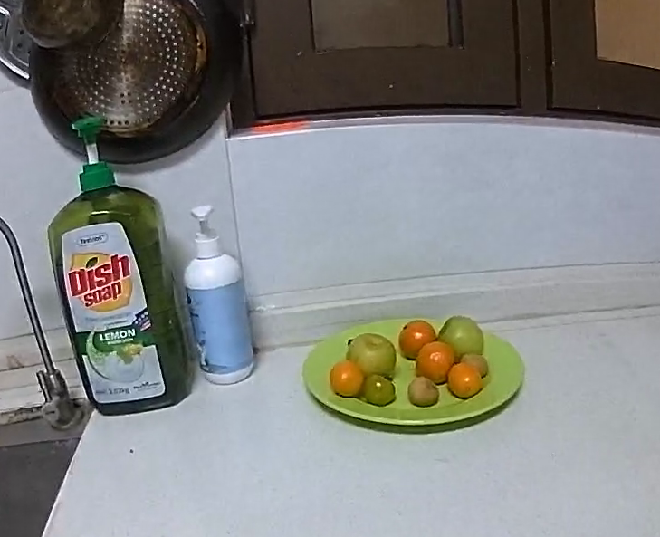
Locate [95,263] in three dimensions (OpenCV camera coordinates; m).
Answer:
(-0.215, -0.012, 0.482)

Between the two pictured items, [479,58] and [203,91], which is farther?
[479,58]

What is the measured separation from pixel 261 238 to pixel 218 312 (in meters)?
0.119

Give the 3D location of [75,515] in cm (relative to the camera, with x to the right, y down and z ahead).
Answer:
(-21.1, 19.0, 38.5)

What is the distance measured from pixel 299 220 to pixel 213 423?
0.818 ft

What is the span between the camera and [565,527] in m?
0.332

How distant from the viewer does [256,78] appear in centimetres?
64.5

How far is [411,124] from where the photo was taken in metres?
0.617

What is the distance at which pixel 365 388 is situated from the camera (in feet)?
1.644

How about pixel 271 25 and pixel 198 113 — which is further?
pixel 271 25

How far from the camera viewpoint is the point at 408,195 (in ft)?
2.104

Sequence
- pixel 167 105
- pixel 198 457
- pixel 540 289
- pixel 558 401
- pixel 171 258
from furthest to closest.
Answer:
pixel 540 289, pixel 171 258, pixel 167 105, pixel 558 401, pixel 198 457

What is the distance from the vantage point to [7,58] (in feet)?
1.713

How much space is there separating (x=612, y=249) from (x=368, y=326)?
35.9 cm

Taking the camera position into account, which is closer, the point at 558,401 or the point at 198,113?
the point at 558,401

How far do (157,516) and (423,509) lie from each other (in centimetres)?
20.4

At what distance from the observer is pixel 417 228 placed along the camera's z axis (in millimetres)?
654

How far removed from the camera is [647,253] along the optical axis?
703 mm

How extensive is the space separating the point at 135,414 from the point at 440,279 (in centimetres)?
38.9

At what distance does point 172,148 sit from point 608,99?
0.582 meters

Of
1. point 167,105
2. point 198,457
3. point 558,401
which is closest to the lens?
point 198,457

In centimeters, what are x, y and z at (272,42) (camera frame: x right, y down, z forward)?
(-6.9, -27.8, 63.5)

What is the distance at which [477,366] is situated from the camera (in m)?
0.526
